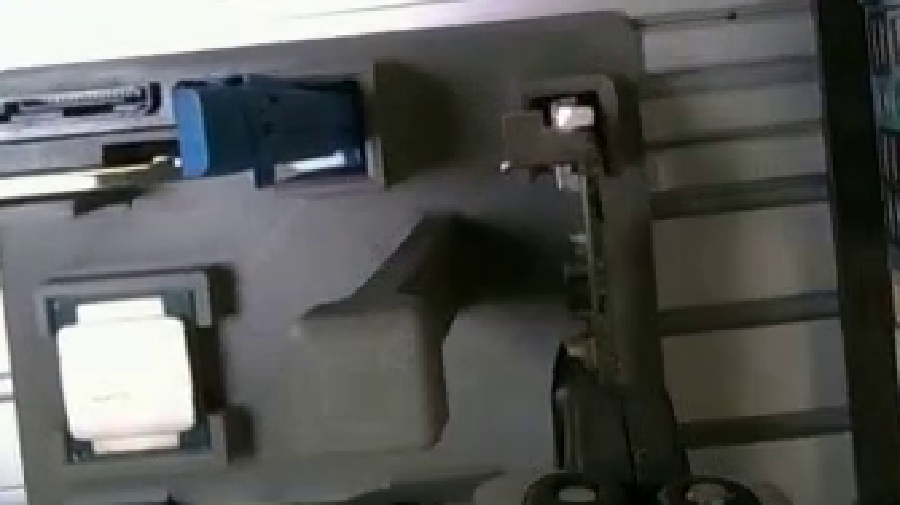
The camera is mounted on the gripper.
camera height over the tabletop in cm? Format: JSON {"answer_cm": 35.0}
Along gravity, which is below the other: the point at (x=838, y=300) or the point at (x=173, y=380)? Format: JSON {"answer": "point at (x=838, y=300)"}
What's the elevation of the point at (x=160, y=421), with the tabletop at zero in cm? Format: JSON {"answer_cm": 2.5}
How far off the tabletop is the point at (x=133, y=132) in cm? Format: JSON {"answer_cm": 16.0}
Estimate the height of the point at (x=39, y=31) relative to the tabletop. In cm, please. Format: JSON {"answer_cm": 0.0}
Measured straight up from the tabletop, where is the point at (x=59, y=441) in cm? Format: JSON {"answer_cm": 2.3}
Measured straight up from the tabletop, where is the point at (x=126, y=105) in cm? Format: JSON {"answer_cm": 15.9}
